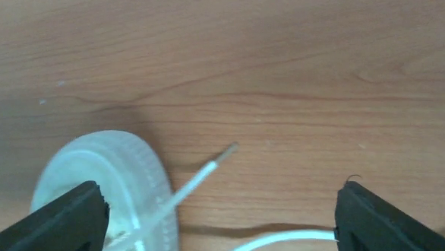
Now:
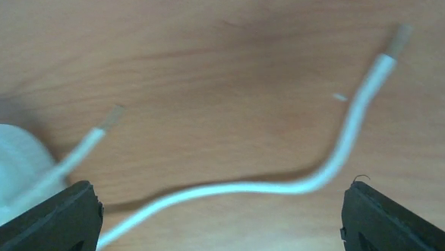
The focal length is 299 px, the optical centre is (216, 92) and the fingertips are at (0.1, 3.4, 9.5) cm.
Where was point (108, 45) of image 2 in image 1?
[232, 76]
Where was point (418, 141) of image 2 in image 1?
out of view
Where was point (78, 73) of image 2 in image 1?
[199, 96]
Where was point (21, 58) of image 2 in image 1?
[143, 72]
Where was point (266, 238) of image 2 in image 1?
out of view
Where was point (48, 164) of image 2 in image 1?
[163, 178]
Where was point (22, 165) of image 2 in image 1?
[148, 177]
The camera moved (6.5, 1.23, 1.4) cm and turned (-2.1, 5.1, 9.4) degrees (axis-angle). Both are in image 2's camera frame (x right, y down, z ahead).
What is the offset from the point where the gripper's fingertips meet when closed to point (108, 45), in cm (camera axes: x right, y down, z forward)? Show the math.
Match in image 1: (232, 76)
Lens distortion: small
Corrected for the turn = (232, 76) rotated by (2.1, -5.1, -9.4) degrees = (202, 65)
Parallax in x = 202 - 108 = 94 px
Pixels from centre = 202 - 216 = -14 px
Depth = (focal length × move right - pixels from centre × move ahead) / parallax = (299 × 6.5 - (-14) × 1.4) / 94 = (1943.5 - (-19.6)) / 94 = 1963.1 / 94 = 20.9 cm
Right of the camera = (x - centre x) × depth / focal length = (108 - 216) × 20.9 / 299 = -7.5 cm
Down from the camera = (y - centre y) × depth / focal length = (45 - 92) × 20.9 / 299 = -3.3 cm
From the fingertips = (right, down, depth) - fingertips = (-7.5, -3.3, 20.9) - (0.1, 3.4, 9.5) = (-7.6, -6.7, 11.4) cm
Would the fingertips close on that exact spot? no
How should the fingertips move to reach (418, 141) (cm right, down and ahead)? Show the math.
Match in image 1: out of view, so can't triangulate
Depth ≈ 15.6 cm
Right of the camera ≈ 10.7 cm
Down from the camera ≈ 2.6 cm
From the fingertips = (right, down, depth) - fingertips = (10.7, 2.6, 15.6) - (0.1, 3.4, 9.5) = (10.6, -0.8, 6.1) cm
Would the fingertips close on that exact spot? no
